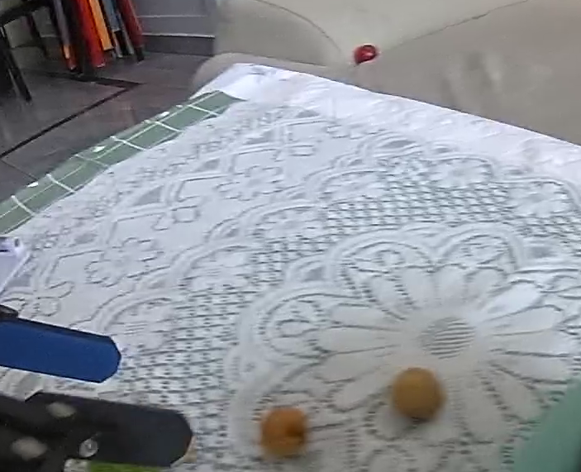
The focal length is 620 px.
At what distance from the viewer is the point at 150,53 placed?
2839 millimetres

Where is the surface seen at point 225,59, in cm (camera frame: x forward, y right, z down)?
(100.2, -11.0, -29.7)

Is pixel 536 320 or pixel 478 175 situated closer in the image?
pixel 536 320

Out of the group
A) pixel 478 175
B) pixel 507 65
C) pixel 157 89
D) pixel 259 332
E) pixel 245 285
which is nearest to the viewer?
pixel 259 332

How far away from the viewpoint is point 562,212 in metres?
0.44

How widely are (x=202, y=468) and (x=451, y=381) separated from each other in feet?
0.46

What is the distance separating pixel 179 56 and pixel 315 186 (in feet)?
7.67

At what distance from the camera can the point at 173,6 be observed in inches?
101.76

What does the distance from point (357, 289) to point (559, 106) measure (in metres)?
0.36

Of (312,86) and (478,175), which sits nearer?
(478,175)

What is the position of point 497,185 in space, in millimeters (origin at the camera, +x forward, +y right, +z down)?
(485, 167, -45)

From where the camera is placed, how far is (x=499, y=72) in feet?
2.30

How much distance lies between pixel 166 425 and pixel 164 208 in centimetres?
38.6

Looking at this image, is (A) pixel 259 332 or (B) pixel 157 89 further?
(B) pixel 157 89

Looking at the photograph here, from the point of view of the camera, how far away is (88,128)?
2229 mm

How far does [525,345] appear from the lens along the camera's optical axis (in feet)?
1.09

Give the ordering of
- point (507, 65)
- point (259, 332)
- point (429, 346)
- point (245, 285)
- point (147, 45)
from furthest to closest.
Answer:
1. point (147, 45)
2. point (507, 65)
3. point (245, 285)
4. point (259, 332)
5. point (429, 346)

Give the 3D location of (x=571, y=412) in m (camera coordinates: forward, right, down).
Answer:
(0.201, 0.102, 0.061)

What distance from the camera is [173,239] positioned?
0.50 m

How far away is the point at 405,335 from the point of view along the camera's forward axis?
0.36 m

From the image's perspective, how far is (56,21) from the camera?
2.73m

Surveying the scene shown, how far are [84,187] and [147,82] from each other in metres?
1.98

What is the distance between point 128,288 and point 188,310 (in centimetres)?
6.6
